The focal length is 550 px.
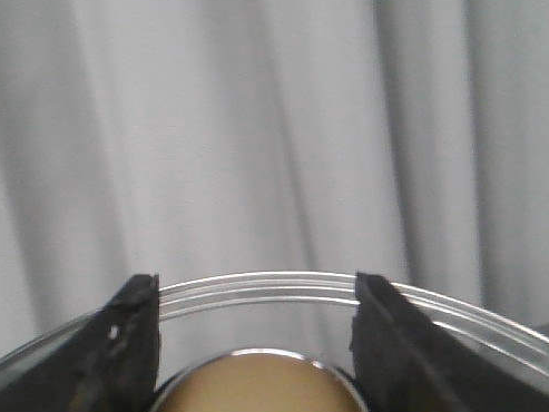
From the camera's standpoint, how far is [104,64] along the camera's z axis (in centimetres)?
49.9

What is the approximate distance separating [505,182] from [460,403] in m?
0.660

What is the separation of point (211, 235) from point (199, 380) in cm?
45.0

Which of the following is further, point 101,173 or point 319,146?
point 319,146

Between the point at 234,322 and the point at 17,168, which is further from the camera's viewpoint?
the point at 234,322

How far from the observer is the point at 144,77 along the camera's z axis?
1.638 feet

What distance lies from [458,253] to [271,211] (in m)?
0.242

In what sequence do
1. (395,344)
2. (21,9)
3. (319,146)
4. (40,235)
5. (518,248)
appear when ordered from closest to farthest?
1. (395,344)
2. (21,9)
3. (40,235)
4. (319,146)
5. (518,248)

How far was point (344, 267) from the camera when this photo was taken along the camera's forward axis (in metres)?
0.616

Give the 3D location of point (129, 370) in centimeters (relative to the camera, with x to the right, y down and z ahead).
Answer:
(-2.4, 2.7, 9.3)

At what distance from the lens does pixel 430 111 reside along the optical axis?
0.608 m

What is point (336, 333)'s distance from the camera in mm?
636

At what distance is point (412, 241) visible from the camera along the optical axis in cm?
65.9

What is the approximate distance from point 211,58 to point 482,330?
1.230 ft

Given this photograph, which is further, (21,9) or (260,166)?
(260,166)

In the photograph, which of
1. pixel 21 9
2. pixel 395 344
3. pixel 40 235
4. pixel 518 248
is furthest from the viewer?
pixel 518 248

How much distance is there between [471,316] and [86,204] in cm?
41.3

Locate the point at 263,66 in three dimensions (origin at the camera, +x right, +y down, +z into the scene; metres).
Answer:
(-0.011, -0.138, 0.536)

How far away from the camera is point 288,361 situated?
0.113 m

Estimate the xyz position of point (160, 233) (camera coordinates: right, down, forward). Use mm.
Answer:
(-114, 27, 546)

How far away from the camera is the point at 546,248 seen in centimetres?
70.7

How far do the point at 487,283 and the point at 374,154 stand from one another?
10.32 inches

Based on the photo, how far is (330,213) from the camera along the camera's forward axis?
59.6cm
